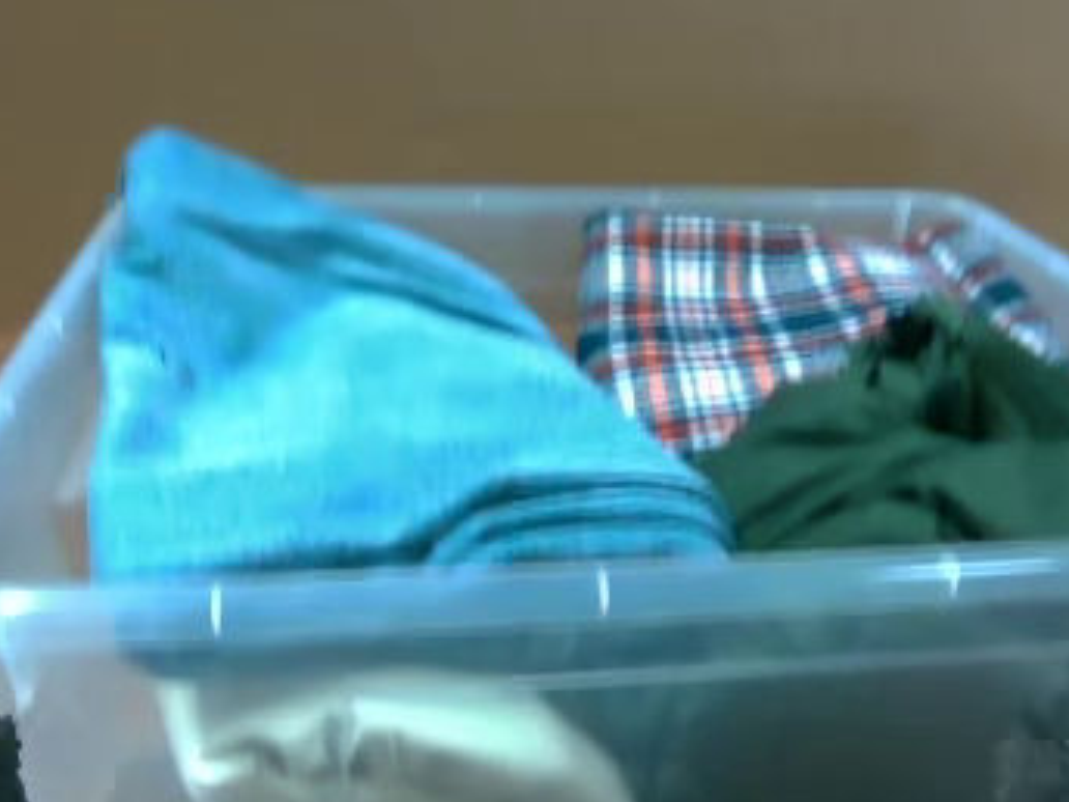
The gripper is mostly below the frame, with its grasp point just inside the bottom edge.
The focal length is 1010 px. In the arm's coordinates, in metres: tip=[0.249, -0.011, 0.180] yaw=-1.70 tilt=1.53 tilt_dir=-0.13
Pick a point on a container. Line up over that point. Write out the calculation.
Container: at (800, 688)
Going straight down, the gripper lands: below the image
Error right in the image ≈ 0.073 m
Error up in the image ≈ 0.113 m
Image right, in the arm's axes = (cos(yaw), sin(yaw)) = (cos(-1.70), sin(-1.70)) = (-0.129, -0.992)
Image up, in the arm's axes = (-sin(yaw), cos(yaw)) = (0.992, -0.129)
Move = error right × image right + error up × image up = 0.073 × (-0.129, -0.992) + 0.113 × (0.992, -0.129) = (0.103, -0.087) m
Target = tip + move = (0.249, -0.011) + (0.103, -0.087) = (0.352, -0.098) m
Distance to move = √(0.103² + (-0.087)²) = 0.135 m
Lined up to begin with (within 0.02 m)? 0.135 ≥ 0.02, so no
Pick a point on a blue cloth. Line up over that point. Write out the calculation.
Blue cloth: at (358, 421)
Going straight down, the gripper lands: below the image
Error right in the image ≈ -0.043 m
Error up in the image ≈ 0.194 m
Image right, in the arm's axes = (cos(yaw), sin(yaw)) = (cos(-1.70), sin(-1.70)) = (-0.129, -0.992)
Image up, in the arm's axes = (-sin(yaw), cos(yaw)) = (0.992, -0.129)
Move = error right × image right + error up × image up = -0.043 × (-0.129, -0.992) + 0.194 × (0.992, -0.129) = (0.198, 0.018) m
Target = tip + move = (0.249, -0.011) + (0.198, 0.018) = (0.447, 0.007) m
Distance to move = √(0.198² + 0.018²) = 0.199 m
Lined up to begin with (within 0.02 m)? 0.199 ≥ 0.02, so no
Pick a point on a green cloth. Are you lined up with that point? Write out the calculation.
Green cloth: at (958, 439)
Going straight down, the gripper lands: below the image
Error right in the image ≈ 0.135 m
Error up in the image ≈ 0.191 m
Image right, in the arm's axes = (cos(yaw), sin(yaw)) = (cos(-1.70), sin(-1.70)) = (-0.129, -0.992)
Image up, in the arm's axes = (-sin(yaw), cos(yaw)) = (0.992, -0.129)
Move = error right × image right + error up × image up = 0.135 × (-0.129, -0.992) + 0.191 × (0.992, -0.129) = (0.172, -0.159) m
Target = tip + move = (0.249, -0.011) + (0.172, -0.159) = (0.421, -0.170) m
Distance to move = √(0.172² + (-0.159)²) = 0.234 m
Lined up (within 0.02 m)? 0.234 ≥ 0.02, so no
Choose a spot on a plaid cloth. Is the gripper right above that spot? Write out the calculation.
Plaid cloth: at (731, 306)
Going straight down, the gripper lands: below the image
Error right in the image ≈ 0.091 m
Error up in the image ≈ 0.315 m
Image right, in the arm's axes = (cos(yaw), sin(yaw)) = (cos(-1.70), sin(-1.70)) = (-0.129, -0.992)
Image up, in the arm's axes = (-sin(yaw), cos(yaw)) = (0.992, -0.129)
Move = error right × image right + error up × image up = 0.091 × (-0.129, -0.992) + 0.315 × (0.992, -0.129) = (0.301, -0.131) m
Target = tip + move = (0.249, -0.011) + (0.301, -0.131) = (0.550, -0.142) m
Distance to move = √(0.301² + (-0.131)²) = 0.328 m
Lined up (within 0.02 m)? 0.328 ≥ 0.02, so no
